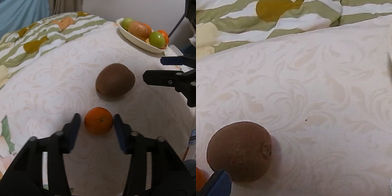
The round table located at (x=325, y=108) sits 0.185m from the camera.
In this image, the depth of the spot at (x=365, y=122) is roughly 0.168m.
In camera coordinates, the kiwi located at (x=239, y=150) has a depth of 0.139m.
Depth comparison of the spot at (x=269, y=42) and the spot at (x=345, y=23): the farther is the spot at (x=345, y=23).
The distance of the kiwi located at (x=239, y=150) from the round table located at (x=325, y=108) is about 0.091m.
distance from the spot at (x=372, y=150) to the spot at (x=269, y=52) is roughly 0.172m
